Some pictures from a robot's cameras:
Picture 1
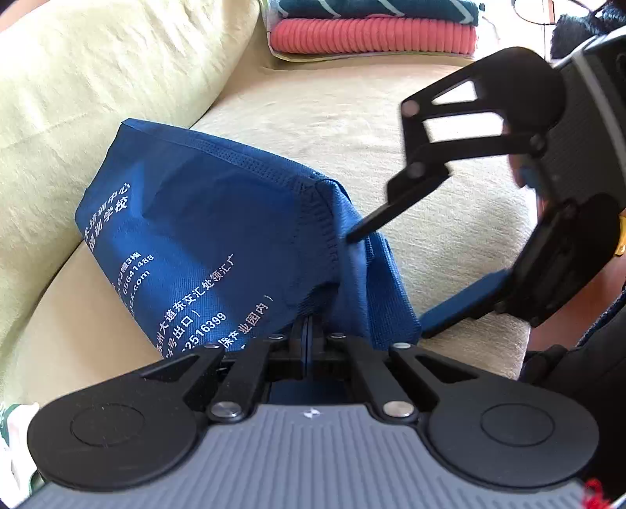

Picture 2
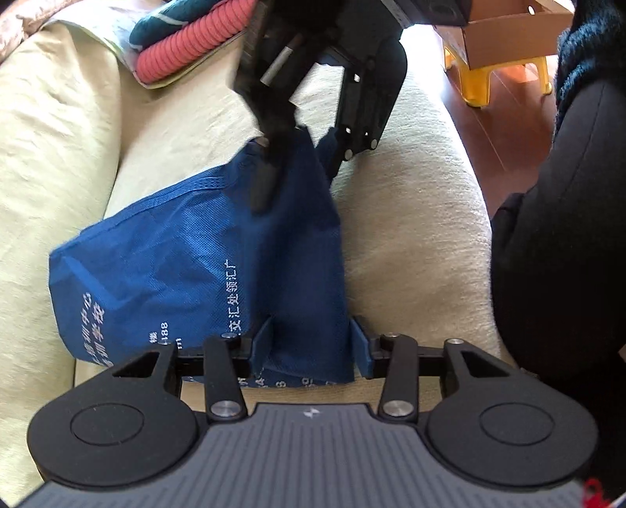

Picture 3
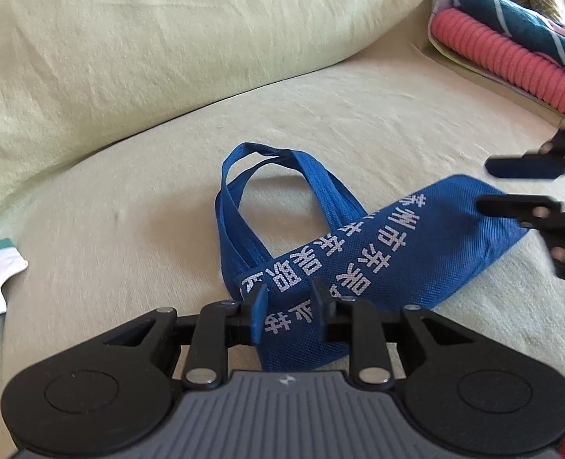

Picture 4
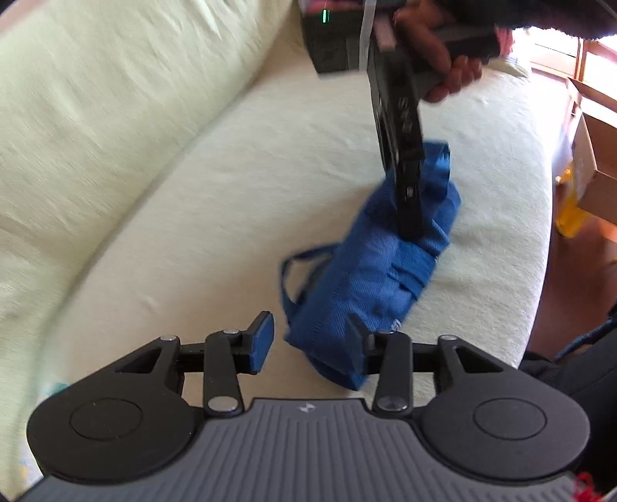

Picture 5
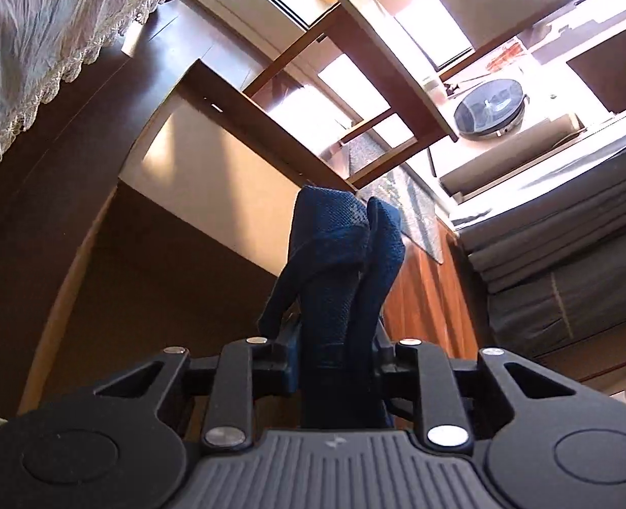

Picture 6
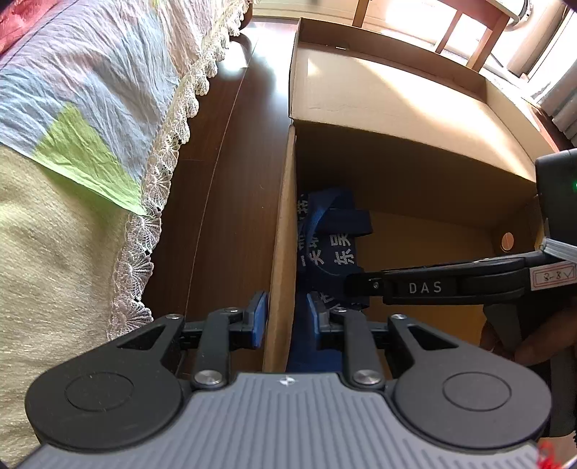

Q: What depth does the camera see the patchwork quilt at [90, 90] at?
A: 13.3 centimetres
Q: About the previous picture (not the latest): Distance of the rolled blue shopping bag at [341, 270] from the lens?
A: 12.5 centimetres
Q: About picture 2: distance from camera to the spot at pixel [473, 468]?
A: 3.8 centimetres
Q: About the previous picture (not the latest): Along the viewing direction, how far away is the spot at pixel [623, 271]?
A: 128.8 centimetres
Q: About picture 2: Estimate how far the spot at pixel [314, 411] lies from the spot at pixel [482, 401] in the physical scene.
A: 4.0 centimetres
